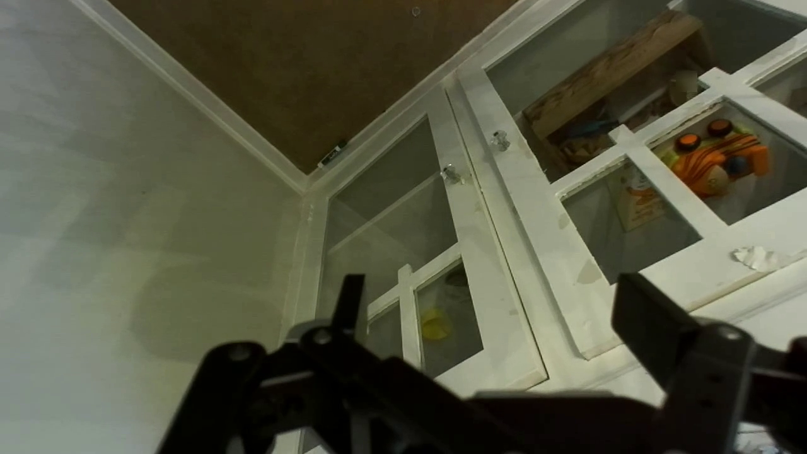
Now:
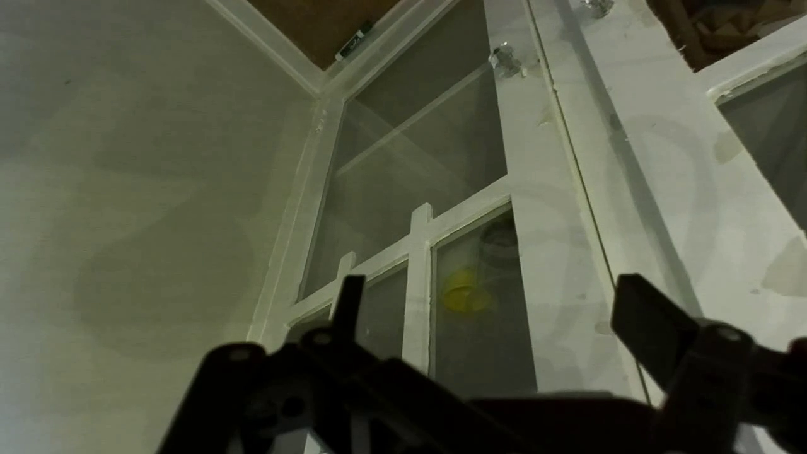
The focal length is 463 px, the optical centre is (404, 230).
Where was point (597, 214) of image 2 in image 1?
[508, 259]
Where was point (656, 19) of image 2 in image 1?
[533, 154]
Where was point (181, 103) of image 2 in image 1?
[212, 203]
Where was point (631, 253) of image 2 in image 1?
[527, 277]
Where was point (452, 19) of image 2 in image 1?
[410, 141]
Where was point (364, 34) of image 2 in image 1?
[341, 148]
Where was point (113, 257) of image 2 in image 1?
[179, 315]
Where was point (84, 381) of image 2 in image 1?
[170, 402]
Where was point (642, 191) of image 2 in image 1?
[528, 245]
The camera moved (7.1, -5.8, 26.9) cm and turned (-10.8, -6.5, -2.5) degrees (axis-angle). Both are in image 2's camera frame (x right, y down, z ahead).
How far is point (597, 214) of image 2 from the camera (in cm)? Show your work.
Same point in image 1: (508, 259)
Lens distortion: small
Without the rotation = (508, 259) rotated by (10.8, 6.5, 2.5) degrees = (566, 177)
Disparity in y = 177 - 214 = -37 px
Pixels from centre = 177 - 230 = -53 px
Depth = (focal length × move down - pixels from centre × move ahead) / disparity = (463 × (-5.8) - (-53) × 26.9) / (-37) = (-2685.4 - (-1425.7)) / (-37) = -1259.7 / (-37) = 34.0 cm
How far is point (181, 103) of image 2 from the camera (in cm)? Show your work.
Same point in image 1: (212, 203)
Lens distortion: small
Without the rotation = (212, 203) rotated by (10.8, 6.5, 2.5) degrees = (270, 109)
Disparity in x = 270 - 181 = 89 px
Pixels from centre = 270 - 404 = -134 px
Depth = (focal length × move right - pixels from centre × move ahead) / disparity = (463 × 7.1 - (-134) × 26.9) / 89 = (3287.3 - (-3604.6)) / 89 = 6891.9 / 89 = 77.4 cm
